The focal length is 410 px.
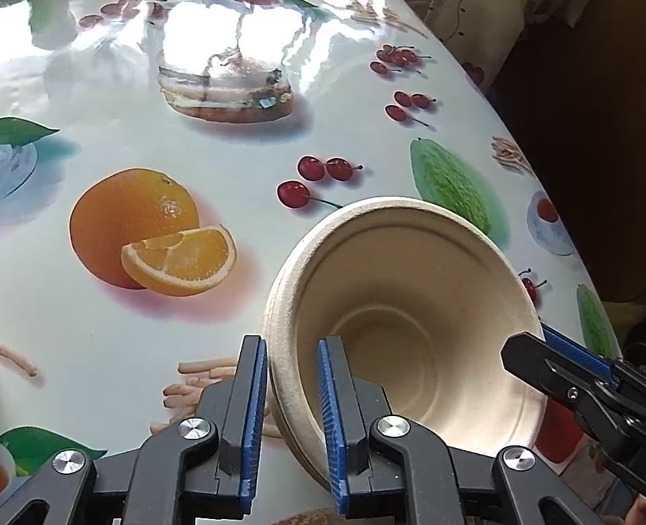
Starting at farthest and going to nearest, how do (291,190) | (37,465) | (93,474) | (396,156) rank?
1. (396,156)
2. (291,190)
3. (37,465)
4. (93,474)

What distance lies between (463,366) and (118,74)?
25.6cm

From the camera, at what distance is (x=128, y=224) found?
0.18 metres

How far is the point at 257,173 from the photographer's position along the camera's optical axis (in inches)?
8.93

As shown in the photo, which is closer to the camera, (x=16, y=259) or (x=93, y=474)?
(x=93, y=474)

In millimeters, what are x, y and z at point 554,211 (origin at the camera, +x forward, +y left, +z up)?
(355, -227, 47)

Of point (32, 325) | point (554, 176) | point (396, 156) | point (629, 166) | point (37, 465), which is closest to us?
point (37, 465)

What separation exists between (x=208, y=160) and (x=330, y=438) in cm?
17.4

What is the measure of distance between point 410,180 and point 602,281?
86.8 cm

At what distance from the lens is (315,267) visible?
14.8cm

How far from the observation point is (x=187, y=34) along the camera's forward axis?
25.4 cm

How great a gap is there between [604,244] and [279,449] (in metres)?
0.98

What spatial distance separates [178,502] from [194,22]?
1.027 ft

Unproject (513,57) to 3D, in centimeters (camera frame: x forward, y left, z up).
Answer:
(89.2, -50.7, 52.2)

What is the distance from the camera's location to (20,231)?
152mm

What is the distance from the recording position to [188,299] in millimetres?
179

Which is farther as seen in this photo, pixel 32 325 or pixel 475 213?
pixel 475 213

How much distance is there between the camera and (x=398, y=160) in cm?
28.8

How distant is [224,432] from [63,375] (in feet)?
0.35

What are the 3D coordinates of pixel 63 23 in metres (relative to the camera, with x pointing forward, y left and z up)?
(0.210, 0.180, 0.168)

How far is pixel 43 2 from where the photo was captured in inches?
8.24

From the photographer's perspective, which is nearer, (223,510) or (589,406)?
(223,510)

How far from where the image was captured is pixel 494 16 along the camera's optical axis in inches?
19.78
